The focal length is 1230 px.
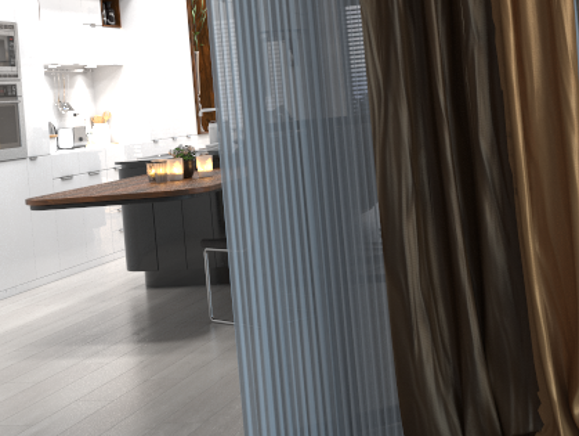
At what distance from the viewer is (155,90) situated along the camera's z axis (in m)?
11.5

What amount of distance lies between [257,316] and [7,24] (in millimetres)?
5563

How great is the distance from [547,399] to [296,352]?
79 centimetres

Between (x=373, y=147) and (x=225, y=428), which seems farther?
(x=225, y=428)

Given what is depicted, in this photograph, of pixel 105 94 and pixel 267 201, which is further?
pixel 105 94

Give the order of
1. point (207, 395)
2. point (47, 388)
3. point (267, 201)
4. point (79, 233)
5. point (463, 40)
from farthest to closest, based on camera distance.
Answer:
point (79, 233), point (47, 388), point (207, 395), point (267, 201), point (463, 40)

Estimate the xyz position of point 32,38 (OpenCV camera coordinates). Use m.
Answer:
(-1.95, -1.36, 9.22)

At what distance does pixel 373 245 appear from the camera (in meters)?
3.78

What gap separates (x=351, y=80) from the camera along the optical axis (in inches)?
148

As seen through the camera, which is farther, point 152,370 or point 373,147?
point 152,370

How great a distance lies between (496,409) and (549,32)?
1.10 m

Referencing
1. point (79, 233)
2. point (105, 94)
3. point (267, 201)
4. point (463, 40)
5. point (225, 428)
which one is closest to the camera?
point (463, 40)

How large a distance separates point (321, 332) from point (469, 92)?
2.90ft

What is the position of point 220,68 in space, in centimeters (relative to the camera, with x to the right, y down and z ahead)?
(-22, -47, 388)

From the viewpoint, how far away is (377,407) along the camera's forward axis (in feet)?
12.6

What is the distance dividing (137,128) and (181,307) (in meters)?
4.11

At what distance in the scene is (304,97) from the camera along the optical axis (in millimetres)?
3819

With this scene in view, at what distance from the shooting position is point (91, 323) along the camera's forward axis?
731cm

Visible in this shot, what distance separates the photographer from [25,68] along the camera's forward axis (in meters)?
9.11

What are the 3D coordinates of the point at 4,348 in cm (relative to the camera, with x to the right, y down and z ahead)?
(-154, 69, 676)

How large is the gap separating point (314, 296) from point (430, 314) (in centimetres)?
42

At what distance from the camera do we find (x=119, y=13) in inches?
444

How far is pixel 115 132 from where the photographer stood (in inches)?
450
